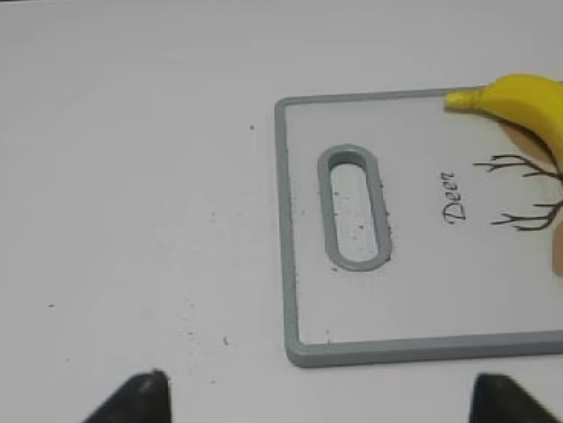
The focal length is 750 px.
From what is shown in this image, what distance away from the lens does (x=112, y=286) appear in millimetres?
459

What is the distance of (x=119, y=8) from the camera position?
677 millimetres

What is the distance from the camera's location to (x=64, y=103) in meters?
0.59

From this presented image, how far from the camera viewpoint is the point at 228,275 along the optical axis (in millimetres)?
460

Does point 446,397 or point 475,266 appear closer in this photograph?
point 446,397

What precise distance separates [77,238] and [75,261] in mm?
19

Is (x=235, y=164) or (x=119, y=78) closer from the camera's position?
(x=235, y=164)

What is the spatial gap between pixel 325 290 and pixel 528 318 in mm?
118

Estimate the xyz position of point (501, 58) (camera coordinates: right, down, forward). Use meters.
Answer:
(0.176, -0.122, 0.599)

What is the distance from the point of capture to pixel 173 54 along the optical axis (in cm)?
62.5

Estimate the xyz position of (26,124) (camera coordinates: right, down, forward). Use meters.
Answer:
(-0.190, -0.065, 0.570)

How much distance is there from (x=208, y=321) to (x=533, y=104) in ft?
0.86

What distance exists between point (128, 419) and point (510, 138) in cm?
47.5

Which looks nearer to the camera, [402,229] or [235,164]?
[402,229]

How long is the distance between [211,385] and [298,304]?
7.0 centimetres

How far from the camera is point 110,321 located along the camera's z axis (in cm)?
44.1

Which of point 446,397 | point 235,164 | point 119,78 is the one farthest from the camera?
point 119,78

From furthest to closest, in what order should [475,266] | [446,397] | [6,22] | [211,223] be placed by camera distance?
[6,22] > [211,223] > [475,266] > [446,397]

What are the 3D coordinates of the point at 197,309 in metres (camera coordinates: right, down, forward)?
(-0.050, 0.058, 0.444)

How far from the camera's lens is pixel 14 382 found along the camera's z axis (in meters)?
0.42

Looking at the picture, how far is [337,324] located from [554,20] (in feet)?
1.20

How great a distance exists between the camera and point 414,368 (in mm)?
409

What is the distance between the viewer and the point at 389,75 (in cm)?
59.1
